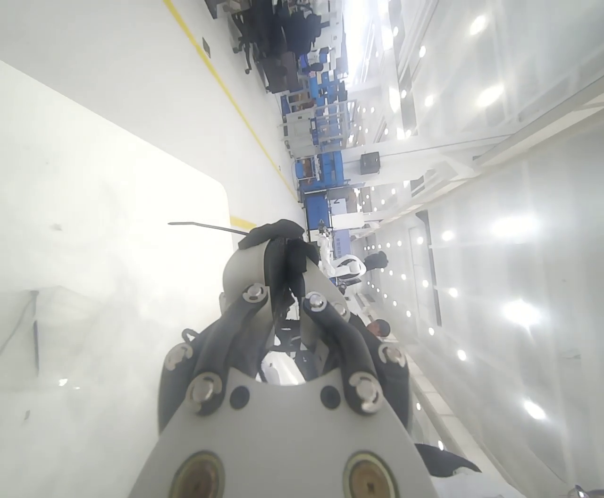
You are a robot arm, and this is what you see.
**i need the depth for the point at 453,90
(Unit: meters) Answer in JSON.**
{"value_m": 6.33}

**What's the distance to the point at 179,272 from the camera position (meters)? Answer in JSON.**
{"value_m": 0.47}

**Measure the straight-line distance from the point at 350,31 to the point at 514,132. (Unit: meters) Answer in JSON.**
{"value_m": 5.49}

**Find the depth of the point at 223,120. (Unit: meters) Answer in JSON.**
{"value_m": 2.26}

**Out of the point at 440,257 and the point at 514,132, which is closer in? Answer in JSON.**
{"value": "point at 514,132"}

**Out of the point at 350,31 and the point at 59,107, which one is the farther away? Answer in JSON.**
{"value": "point at 350,31"}

**how far apart the point at 453,90 and the point at 179,272
(Unit: meters) Answer in JSON.**
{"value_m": 9.16}

